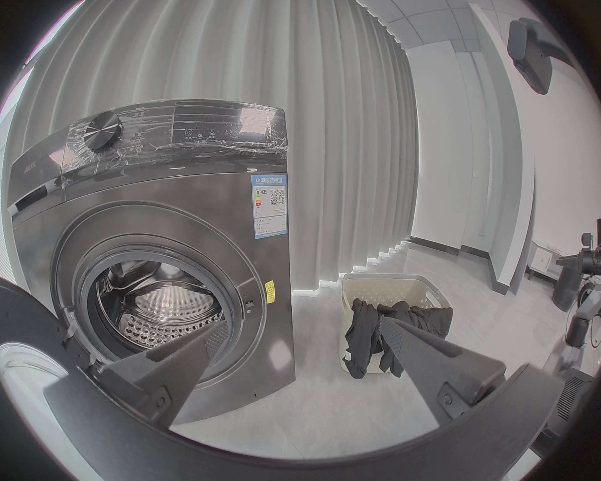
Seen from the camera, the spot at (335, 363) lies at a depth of 0.59 m.
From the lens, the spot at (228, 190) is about 0.24 m away.
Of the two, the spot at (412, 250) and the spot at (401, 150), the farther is the spot at (412, 250).
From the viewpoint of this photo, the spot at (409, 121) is 1.39 m away.
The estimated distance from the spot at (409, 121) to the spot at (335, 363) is 2.35 m.
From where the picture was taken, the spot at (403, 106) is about 1.26 m away.
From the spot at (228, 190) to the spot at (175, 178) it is 0.08 m.
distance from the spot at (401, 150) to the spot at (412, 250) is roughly 1.19 m
